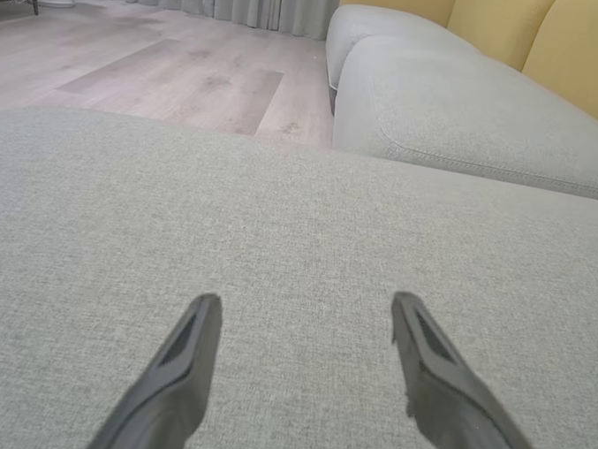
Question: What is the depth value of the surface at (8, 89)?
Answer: It's about 148.2 centimetres away.

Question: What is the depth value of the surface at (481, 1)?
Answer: It's about 207.2 centimetres away.

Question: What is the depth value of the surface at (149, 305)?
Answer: It's about 20.8 centimetres away.

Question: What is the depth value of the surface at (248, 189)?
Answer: It's about 32.1 centimetres away.

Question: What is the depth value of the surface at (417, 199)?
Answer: It's about 35.3 centimetres away.

